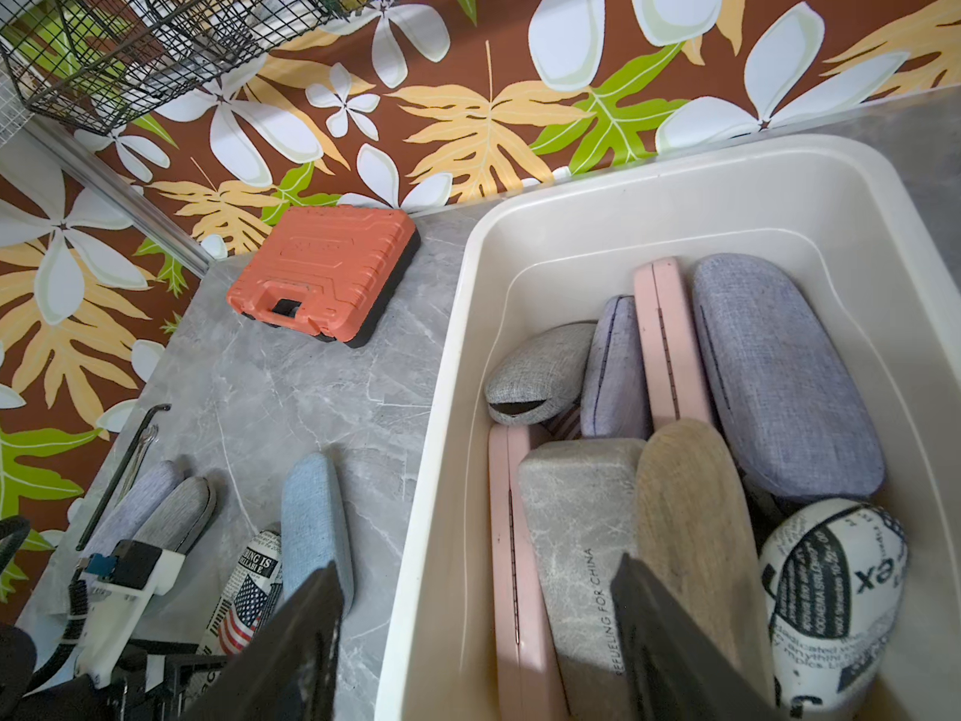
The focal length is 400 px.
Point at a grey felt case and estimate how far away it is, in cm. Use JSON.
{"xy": [789, 404], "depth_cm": 20.0}
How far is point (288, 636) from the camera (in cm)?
7.5
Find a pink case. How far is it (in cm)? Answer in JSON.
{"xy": [673, 369], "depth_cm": 24.3}
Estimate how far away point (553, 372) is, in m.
0.245
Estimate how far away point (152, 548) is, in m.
0.340
